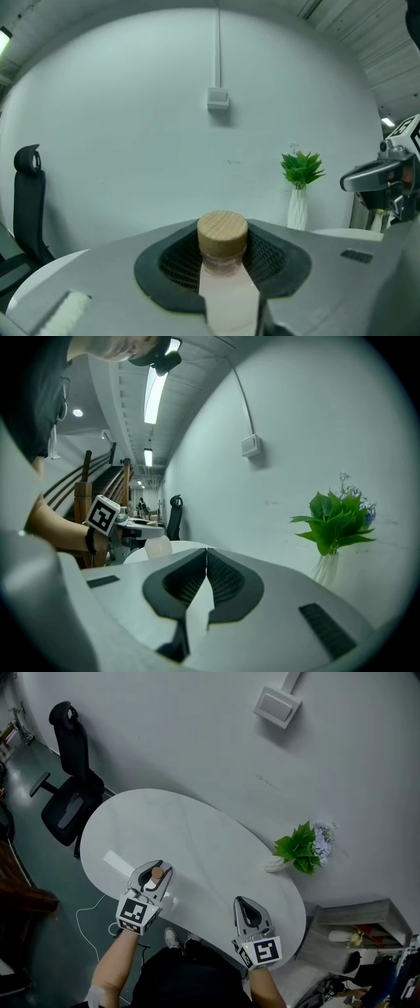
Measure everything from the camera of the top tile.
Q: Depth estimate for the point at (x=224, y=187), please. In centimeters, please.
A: Close to 49.5 centimeters.
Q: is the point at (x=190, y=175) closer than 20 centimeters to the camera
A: No.
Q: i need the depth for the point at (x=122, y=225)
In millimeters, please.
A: I'd estimate 472 millimeters.
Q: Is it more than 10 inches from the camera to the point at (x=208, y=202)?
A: Yes.
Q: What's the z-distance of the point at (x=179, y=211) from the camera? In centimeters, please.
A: It's roughly 48.6 centimeters from the lens.
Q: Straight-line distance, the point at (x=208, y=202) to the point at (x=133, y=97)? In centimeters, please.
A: The distance is about 57.0 centimeters.
